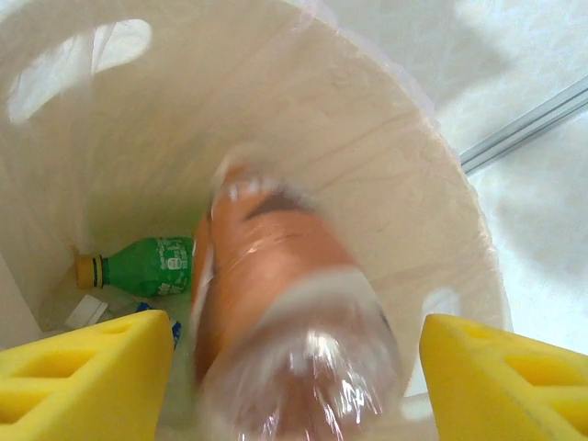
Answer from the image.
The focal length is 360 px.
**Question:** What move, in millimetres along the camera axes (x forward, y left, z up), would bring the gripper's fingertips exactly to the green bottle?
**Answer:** (235, 135, -15)

